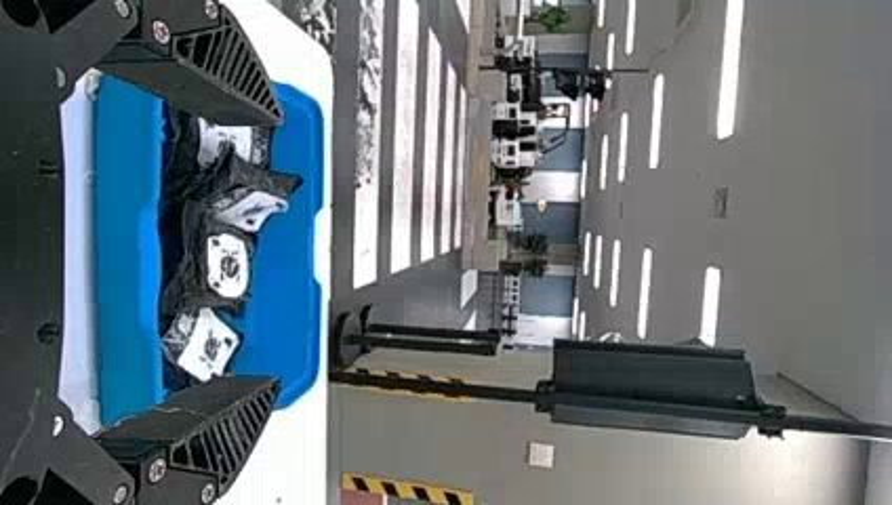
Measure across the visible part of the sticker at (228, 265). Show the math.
Real size ≈ 5.6 cm
Opposite edges: (228, 234), (228, 297)
Size in pixels = 297 − 234 = 63 px
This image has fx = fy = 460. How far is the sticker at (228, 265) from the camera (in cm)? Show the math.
Distance = focal length × real size ÷ size in pixels = 460 × 5.6 ÷ 63 = 40.9 cm
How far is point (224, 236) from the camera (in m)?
0.40
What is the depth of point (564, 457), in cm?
244.2
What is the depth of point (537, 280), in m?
10.63
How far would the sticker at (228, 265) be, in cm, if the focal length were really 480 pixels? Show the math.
Distance = focal length × real size ÷ size in pixels = 480 × 5.6 ÷ 63 = 42.7 cm
